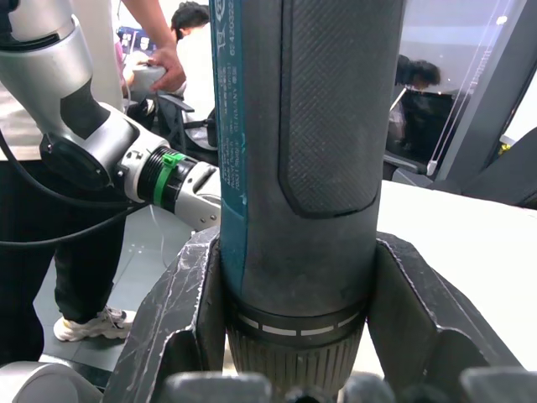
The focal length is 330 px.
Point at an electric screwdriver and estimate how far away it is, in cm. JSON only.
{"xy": [304, 67], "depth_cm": 5.7}
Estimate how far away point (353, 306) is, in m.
0.08
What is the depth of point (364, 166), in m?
0.07
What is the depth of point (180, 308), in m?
0.06
